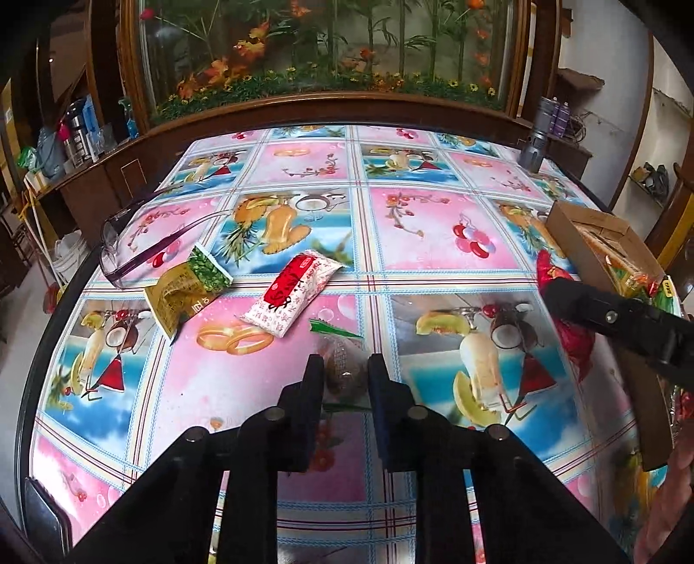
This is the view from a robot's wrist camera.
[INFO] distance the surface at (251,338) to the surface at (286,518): 108 millimeters
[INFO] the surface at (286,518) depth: 91 millimeters
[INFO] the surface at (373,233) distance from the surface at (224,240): 132 millimeters
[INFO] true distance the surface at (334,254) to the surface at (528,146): 440 millimeters
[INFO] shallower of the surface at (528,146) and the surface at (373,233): the surface at (373,233)
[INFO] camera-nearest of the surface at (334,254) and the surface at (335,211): the surface at (334,254)
